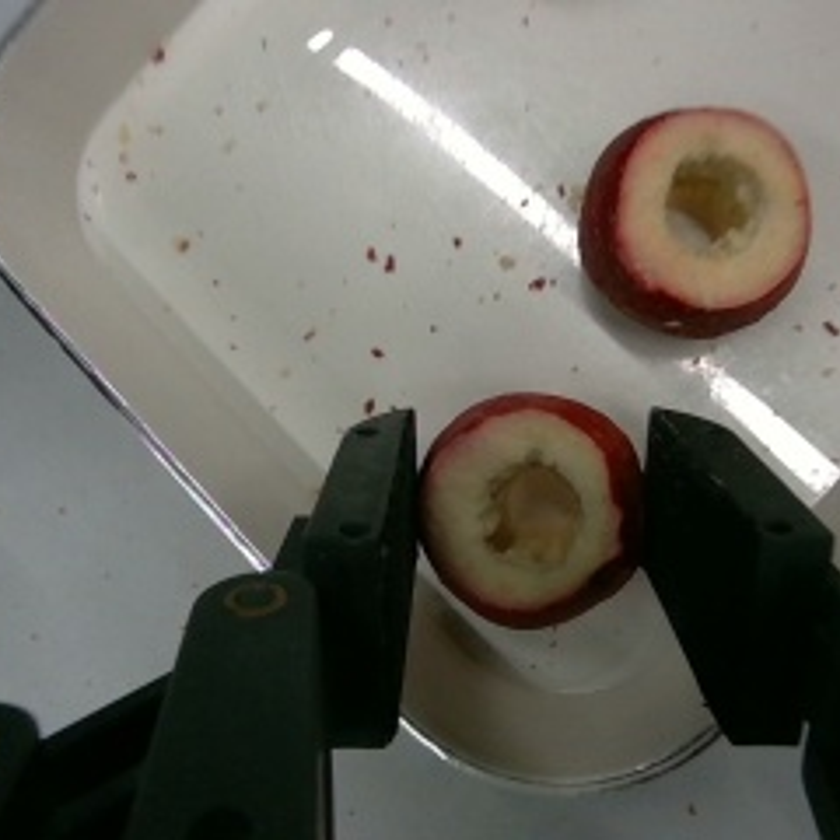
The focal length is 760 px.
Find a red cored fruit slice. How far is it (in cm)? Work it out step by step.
Position in the image: (694, 225)
Edges: (582, 222), (810, 222)
Size in the image = 810 − 582 = 228 px
Real size ≈ 2.9 cm
Distance from the camera = focal length × real size ÷ size in the image = 760 × 2.9 ÷ 228 = 9.7 cm
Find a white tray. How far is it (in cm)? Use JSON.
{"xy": [274, 176], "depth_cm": 13.0}
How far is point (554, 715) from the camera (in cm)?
11.2
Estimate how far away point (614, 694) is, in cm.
11.3
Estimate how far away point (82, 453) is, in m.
0.136
